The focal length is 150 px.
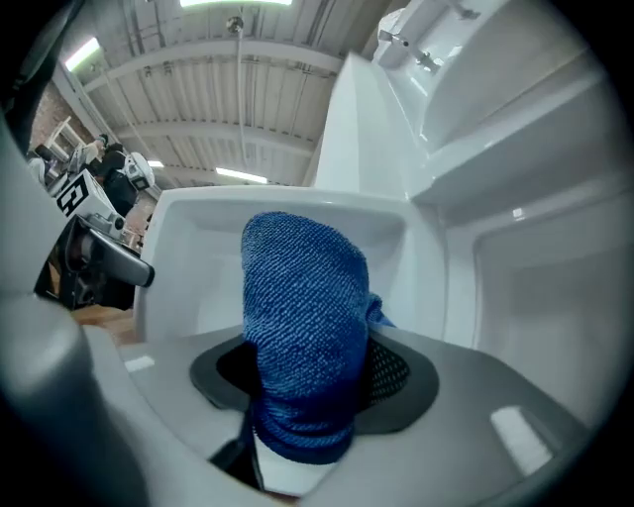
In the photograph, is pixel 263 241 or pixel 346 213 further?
pixel 346 213

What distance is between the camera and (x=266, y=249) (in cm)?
7.0

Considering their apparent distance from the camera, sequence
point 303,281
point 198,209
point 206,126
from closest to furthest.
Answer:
1. point 303,281
2. point 198,209
3. point 206,126

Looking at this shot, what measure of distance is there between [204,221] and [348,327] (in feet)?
0.61

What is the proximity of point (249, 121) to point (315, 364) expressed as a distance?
11.423 ft

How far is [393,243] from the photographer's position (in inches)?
4.75

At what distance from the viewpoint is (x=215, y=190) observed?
13.1 centimetres

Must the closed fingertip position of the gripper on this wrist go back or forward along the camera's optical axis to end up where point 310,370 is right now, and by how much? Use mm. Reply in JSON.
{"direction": "back", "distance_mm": 52}

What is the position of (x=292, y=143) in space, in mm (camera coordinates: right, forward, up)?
(-410, 2522, 2051)

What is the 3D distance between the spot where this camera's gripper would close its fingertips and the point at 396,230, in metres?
0.10

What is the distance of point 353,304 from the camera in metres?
0.07

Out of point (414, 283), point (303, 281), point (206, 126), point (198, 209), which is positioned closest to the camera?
point (303, 281)

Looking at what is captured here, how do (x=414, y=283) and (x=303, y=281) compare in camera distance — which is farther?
(x=414, y=283)

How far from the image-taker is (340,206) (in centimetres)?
12.1

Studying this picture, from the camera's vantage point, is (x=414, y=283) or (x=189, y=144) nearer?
(x=414, y=283)

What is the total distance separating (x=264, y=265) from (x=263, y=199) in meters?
0.08

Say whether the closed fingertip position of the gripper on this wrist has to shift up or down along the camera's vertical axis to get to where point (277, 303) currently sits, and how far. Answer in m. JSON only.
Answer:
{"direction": "up", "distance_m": 0.030}

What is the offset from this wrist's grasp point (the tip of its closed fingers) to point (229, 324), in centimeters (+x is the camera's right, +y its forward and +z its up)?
(-9.4, 4.8, -3.6)

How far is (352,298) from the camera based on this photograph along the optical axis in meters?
0.07

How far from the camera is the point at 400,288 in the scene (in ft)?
0.35

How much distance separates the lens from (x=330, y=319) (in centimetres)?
6.2

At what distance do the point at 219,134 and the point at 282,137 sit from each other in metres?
1.30

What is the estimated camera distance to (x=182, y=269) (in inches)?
6.07

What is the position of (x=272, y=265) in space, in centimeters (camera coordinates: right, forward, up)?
(-1.9, 6.6, -0.7)

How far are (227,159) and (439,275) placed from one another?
4.33 m

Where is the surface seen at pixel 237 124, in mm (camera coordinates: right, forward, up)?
(-1527, 2274, 2496)

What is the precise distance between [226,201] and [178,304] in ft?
0.50
